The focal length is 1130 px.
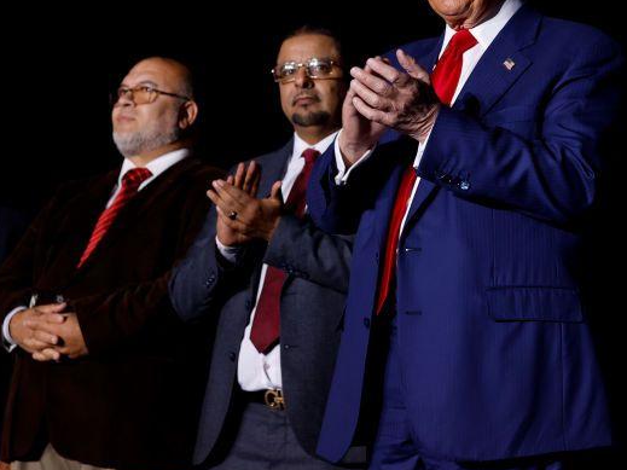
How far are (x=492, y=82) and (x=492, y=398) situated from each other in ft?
1.86

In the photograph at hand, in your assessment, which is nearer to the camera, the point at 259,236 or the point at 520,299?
the point at 520,299

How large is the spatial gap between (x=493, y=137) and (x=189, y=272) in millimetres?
1141

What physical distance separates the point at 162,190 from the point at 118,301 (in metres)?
0.40

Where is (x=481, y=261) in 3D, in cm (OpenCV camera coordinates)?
(29, 5, 192)

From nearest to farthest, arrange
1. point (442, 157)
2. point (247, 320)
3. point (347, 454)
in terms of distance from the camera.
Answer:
1. point (442, 157)
2. point (347, 454)
3. point (247, 320)

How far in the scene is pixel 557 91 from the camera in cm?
199

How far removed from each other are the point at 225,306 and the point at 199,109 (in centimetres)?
78

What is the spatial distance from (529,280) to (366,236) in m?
0.38

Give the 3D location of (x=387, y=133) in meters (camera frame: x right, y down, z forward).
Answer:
(0.15, -0.20, 2.22)

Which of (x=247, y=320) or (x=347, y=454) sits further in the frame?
(x=247, y=320)

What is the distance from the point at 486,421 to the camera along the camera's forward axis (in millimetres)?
1868

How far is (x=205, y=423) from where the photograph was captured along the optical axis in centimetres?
277

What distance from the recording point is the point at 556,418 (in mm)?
1866

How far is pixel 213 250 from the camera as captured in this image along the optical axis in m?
2.73

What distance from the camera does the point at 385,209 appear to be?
215 cm

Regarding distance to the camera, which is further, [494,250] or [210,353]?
[210,353]

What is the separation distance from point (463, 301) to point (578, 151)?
12.7 inches

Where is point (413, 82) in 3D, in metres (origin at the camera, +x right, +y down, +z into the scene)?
(0.17, -0.25, 1.85)

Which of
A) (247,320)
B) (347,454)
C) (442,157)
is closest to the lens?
(442,157)

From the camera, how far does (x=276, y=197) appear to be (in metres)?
2.76

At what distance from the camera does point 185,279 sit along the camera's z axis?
9.14ft

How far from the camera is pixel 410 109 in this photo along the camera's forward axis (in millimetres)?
1849
